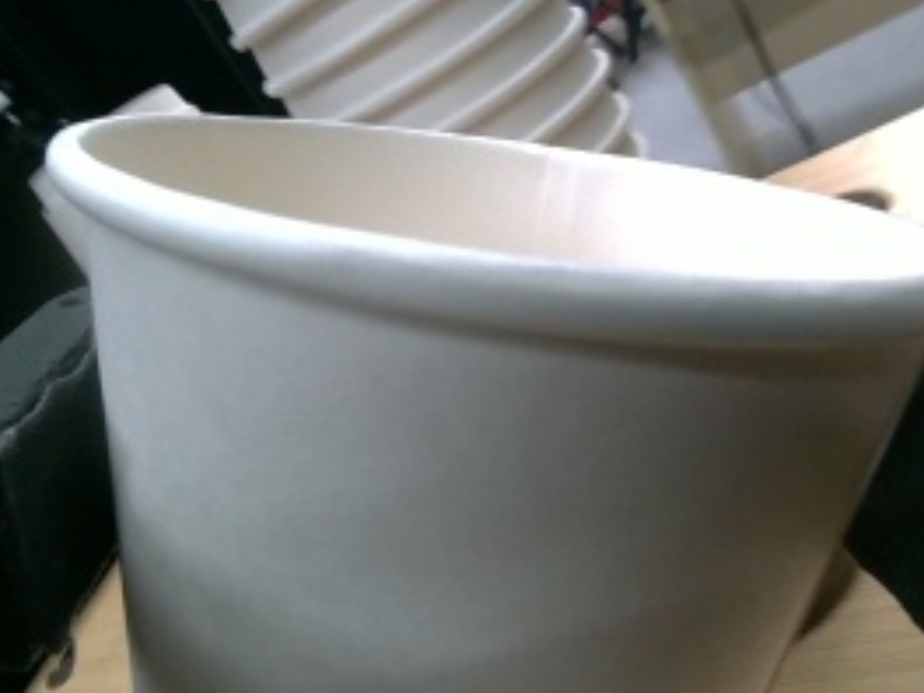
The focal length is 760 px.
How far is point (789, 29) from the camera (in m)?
1.456
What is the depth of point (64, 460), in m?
0.068
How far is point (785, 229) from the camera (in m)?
0.092
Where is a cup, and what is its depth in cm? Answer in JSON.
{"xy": [484, 446], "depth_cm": 4.9}
